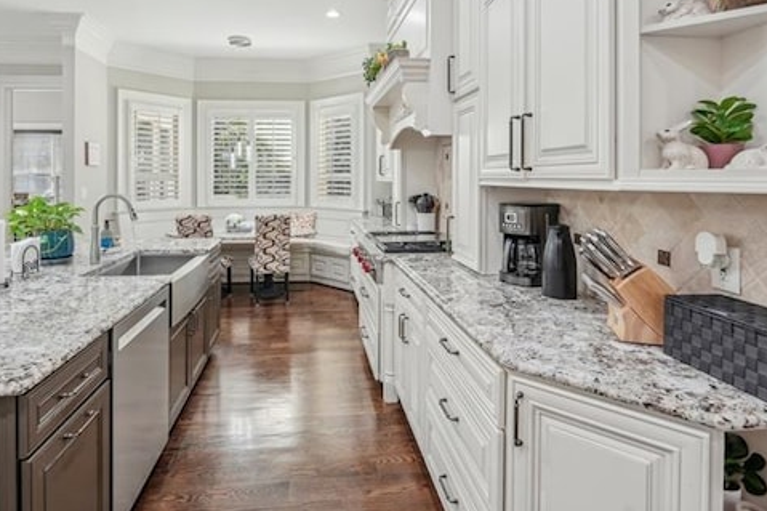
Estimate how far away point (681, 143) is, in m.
1.312
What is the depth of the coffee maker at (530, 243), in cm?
211.9
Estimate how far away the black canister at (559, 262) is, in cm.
188.1
